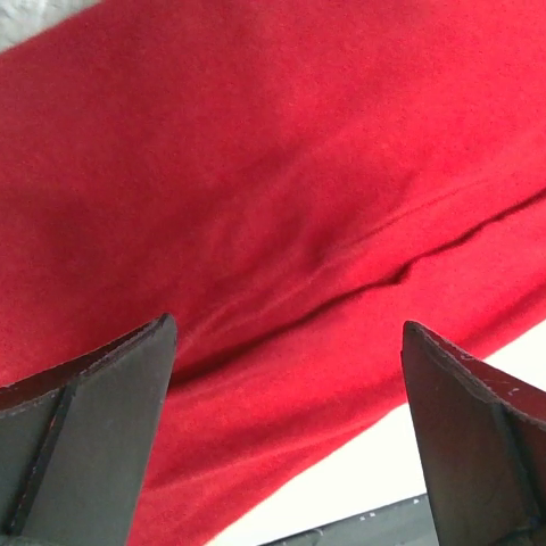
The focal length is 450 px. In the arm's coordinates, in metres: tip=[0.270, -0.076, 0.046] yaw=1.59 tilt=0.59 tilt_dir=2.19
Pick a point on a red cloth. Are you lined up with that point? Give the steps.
Red cloth: at (299, 176)
Going straight down, the gripper lands at: (246, 278)
Error right in the image ≈ 0.023 m
Error up in the image ≈ 0.038 m
Image right, in the arm's axes = (cos(yaw), sin(yaw)) = (cos(1.59), sin(1.59)) = (-0.019, 1.000)
Image up, in the arm's axes = (-sin(yaw), cos(yaw)) = (-1.000, -0.019)
Move = error right × image right + error up × image up = 0.023 × (-0.019, 1.000) + 0.038 × (-1.000, -0.019) = (-0.038, 0.022) m
Target = tip + move = (0.270, -0.076) + (-0.038, 0.022) = (0.232, -0.054) m
Length of the move = √((-0.038)² + 0.022²) = 0.044 m
Lined up (within 0.02 m)? 0.044 ≥ 0.02, so no
